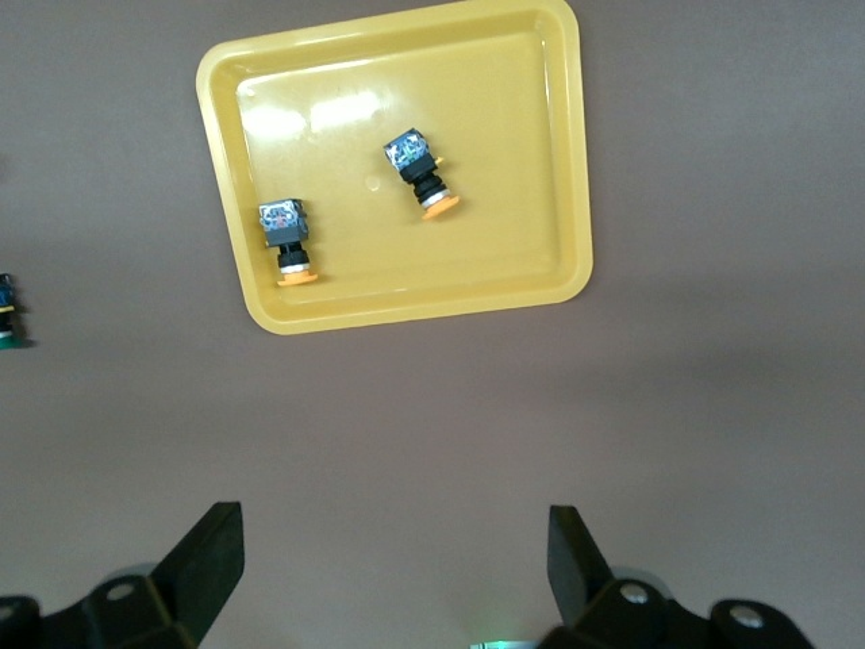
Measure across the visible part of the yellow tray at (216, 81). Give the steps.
Actual size ~ 33.6 cm
Edge pixels: (220, 186), (586, 143)
Apparent size = sqrt((586 - 220)**2 + (186 - 143)**2) = 369 px
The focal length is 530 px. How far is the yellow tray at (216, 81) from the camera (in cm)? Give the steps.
Distance from the camera = focal length * actual size / apparent size = 530 * 33.6 / 369 = 48.3 cm
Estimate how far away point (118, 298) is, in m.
0.545
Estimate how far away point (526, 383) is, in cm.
53.9
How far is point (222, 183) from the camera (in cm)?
48.3
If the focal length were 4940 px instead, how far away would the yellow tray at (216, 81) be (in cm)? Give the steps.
Distance from the camera = focal length * actual size / apparent size = 4940 * 33.6 / 369 = 449.8 cm
